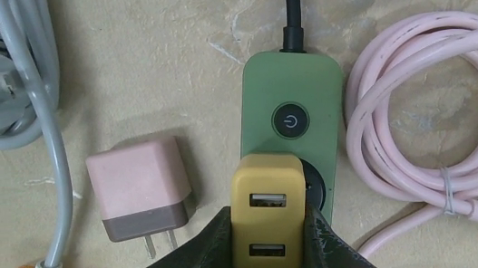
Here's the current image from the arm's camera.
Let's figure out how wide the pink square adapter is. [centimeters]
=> 4.1 cm
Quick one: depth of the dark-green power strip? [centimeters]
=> 14.6 cm
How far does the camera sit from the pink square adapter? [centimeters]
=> 15.5 cm
